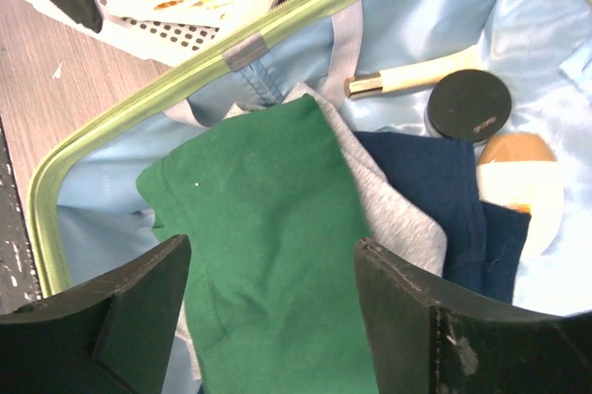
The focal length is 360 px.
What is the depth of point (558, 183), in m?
0.271
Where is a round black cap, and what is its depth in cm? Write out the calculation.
Location: (468, 111)
Edge pixels: (429, 98), (510, 112)
Size in pixels = √((510 - 429)² + (112 - 98)²) = 82 px
Physical size ≈ 6.2 cm
Distance = focal length · physical size / size in pixels = 360 · 6.2 / 82 = 27.2 cm
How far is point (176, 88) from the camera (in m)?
0.259
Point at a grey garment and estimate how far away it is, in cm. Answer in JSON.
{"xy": [404, 230], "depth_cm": 26.0}
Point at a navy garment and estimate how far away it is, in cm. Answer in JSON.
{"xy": [427, 164], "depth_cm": 26.9}
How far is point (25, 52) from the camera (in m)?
0.466
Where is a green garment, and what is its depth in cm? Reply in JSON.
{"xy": [250, 189], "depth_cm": 25.9}
